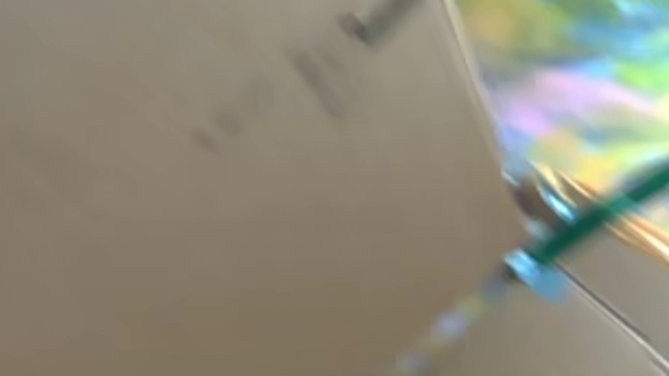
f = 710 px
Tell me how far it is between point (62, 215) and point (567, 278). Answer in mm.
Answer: 775
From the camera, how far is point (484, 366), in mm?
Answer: 1048
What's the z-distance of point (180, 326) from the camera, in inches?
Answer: 27
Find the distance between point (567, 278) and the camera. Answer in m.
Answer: 1.06
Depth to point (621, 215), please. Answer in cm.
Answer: 106
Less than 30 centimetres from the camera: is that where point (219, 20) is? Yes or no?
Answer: no
